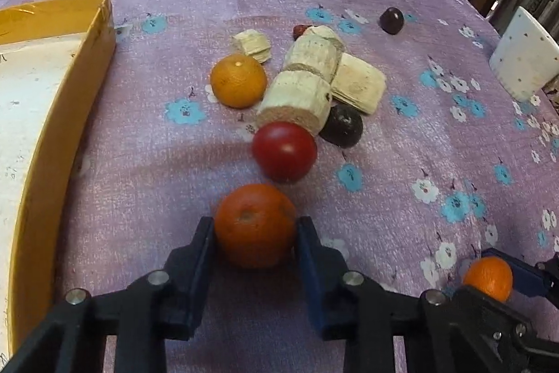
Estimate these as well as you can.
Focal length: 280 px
From the viewpoint of someone looking back toward the camera, is the yellow-walled tray seen at column 44, row 129 on their right or left? Return JSON.
=> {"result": "right"}
After the wrist spins the camera 360 degrees about its viewing axis, where does the yellow-walled tray seen at column 44, row 129 appear, left or right? Return JSON.
=> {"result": "left"}
If you ran a tape measure from the lens to each object, which of the dark plum or the dark orange tangerine seen at column 255, row 226 would give the smaller reading? Return JSON.
=> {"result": "the dark orange tangerine"}
Which of the dark orange tangerine seen at column 255, row 226 or the dark plum could the wrist camera touch with a longer straight move? Return JSON.
=> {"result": "the dark plum"}
If the arm carries something sideways from the dark orange tangerine seen at column 255, row 226 to the dark plum, which direction does it move across the picture, right or left? Return JSON.
=> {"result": "right"}
Looking through the back of a transparency of this image, is the dark orange tangerine seen at column 255, row 226 on the right or left of the dark plum? Return JSON.
=> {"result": "right"}
